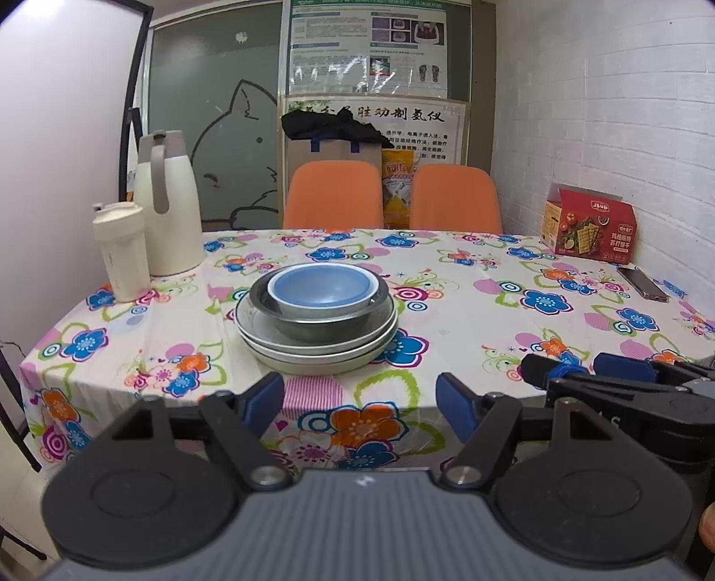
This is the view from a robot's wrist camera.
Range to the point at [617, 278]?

I'd estimate 56.8 cm.

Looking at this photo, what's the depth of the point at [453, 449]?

Roughly 29.1 cm.

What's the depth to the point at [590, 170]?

Looks like 79.2 cm.

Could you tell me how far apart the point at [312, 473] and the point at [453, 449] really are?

They're about 27.2 cm apart.

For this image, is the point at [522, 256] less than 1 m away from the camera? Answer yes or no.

Yes.

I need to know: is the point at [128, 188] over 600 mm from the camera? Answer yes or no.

Yes.

